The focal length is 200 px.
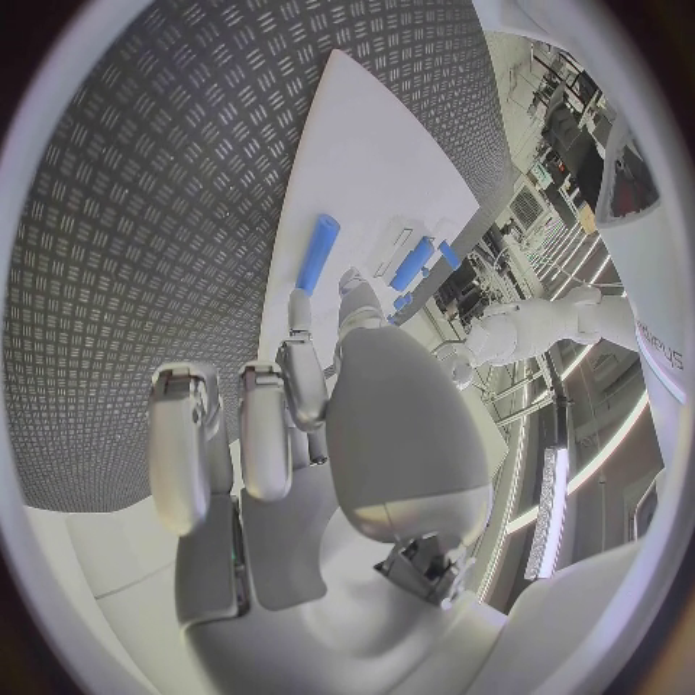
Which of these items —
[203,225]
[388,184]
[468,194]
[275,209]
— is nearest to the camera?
[203,225]

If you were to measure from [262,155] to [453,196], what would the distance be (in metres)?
0.240

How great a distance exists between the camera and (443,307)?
1.865 meters

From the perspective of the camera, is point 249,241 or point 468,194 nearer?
point 249,241

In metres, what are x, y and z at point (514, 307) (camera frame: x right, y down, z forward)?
(0.413, -0.072, 0.349)

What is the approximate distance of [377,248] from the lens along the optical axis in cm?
18.7

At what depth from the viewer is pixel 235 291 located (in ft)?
0.397

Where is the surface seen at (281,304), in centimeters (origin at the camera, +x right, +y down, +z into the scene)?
(-5.1, -2.8, 16.3)

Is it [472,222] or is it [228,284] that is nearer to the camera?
[228,284]

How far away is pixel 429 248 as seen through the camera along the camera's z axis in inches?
7.70

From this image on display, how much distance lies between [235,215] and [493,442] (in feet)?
5.889

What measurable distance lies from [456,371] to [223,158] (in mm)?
492

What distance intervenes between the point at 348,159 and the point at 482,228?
554mm

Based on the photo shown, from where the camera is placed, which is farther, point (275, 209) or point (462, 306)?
point (462, 306)

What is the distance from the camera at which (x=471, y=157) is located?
0.507ft

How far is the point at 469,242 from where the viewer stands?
0.451 meters

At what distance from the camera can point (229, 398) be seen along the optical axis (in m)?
0.231

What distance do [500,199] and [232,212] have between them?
23.26 inches

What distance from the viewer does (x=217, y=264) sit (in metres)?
0.096

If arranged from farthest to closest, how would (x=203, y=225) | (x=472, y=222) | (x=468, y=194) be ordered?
(x=472, y=222) > (x=468, y=194) > (x=203, y=225)

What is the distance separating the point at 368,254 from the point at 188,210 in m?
0.158

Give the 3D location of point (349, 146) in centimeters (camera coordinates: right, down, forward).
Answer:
(0.5, -9.0, 8.8)

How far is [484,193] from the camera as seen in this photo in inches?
10.24
